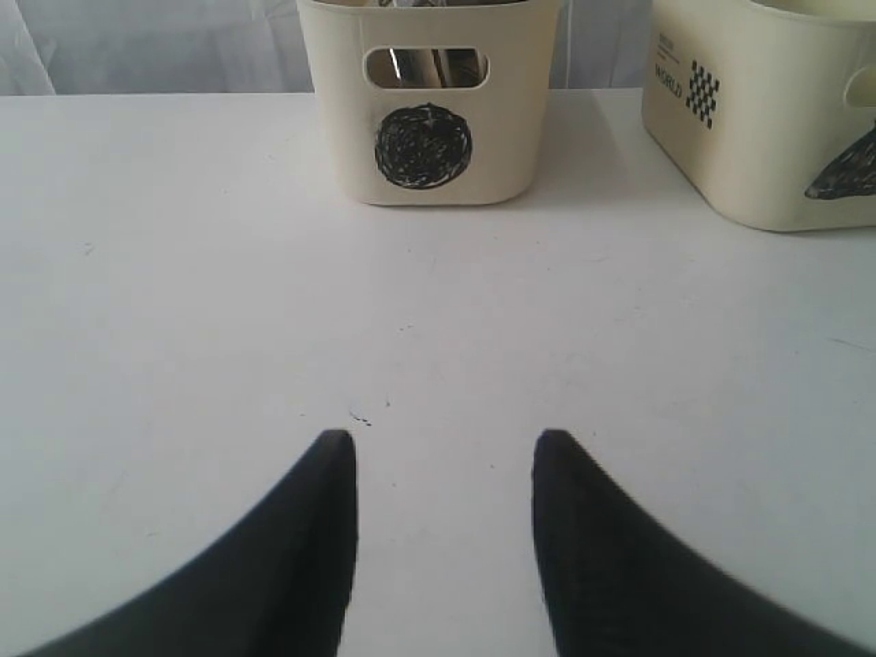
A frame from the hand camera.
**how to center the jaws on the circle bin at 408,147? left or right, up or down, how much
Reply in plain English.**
The move is 21 mm left and 7 mm up.

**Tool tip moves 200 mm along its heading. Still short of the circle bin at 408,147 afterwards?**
Yep

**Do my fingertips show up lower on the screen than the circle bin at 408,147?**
Yep.

